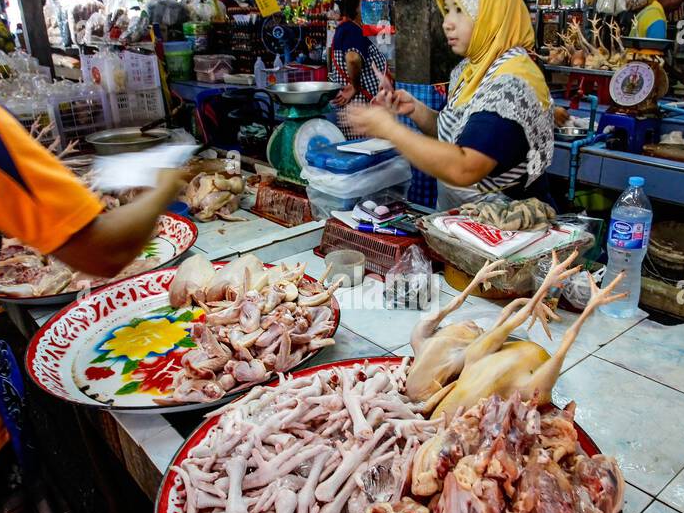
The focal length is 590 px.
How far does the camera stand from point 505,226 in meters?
2.45

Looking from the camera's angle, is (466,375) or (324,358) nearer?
(466,375)

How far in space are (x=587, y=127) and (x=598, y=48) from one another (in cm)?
229

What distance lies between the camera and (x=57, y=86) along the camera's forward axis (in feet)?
17.1

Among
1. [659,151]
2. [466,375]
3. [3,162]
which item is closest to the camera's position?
[3,162]

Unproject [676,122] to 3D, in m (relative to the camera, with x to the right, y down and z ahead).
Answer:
(3.72, -1.46, 6.55)

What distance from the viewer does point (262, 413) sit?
1819mm

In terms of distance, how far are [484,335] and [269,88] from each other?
323 cm

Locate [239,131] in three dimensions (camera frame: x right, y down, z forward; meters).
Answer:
(-0.82, -0.99, 5.13)

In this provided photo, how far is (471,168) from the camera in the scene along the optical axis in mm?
2711

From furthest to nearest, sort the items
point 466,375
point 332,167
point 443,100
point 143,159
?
1. point 443,100
2. point 332,167
3. point 143,159
4. point 466,375

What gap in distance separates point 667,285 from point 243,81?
586cm

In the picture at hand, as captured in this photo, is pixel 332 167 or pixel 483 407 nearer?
pixel 483 407

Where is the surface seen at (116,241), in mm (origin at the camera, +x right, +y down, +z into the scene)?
(-563, -28, 1553)

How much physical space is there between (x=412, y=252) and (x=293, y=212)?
1.25 metres

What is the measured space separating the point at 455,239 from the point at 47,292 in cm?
195

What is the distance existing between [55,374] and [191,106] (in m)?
4.45

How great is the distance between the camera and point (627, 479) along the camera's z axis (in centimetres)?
153

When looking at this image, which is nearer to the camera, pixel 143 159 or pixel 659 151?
pixel 143 159

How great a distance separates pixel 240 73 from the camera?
7.80 metres

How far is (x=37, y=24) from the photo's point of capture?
882 cm

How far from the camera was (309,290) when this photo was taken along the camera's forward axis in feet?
8.30

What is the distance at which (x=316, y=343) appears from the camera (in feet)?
7.25
